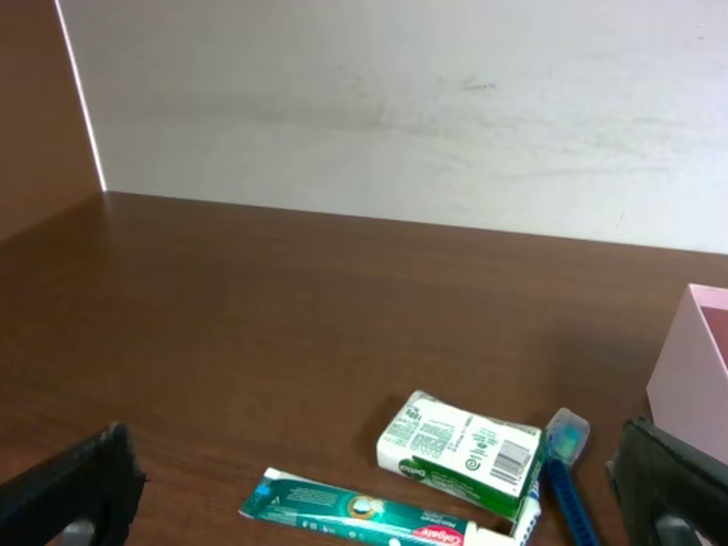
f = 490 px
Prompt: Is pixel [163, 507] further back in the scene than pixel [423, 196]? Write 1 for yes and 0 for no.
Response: 0

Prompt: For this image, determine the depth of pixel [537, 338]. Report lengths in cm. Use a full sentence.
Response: The camera sees pixel [537, 338] at a depth of 41.9 centimetres.

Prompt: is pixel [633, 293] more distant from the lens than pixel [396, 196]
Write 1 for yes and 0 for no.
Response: 0

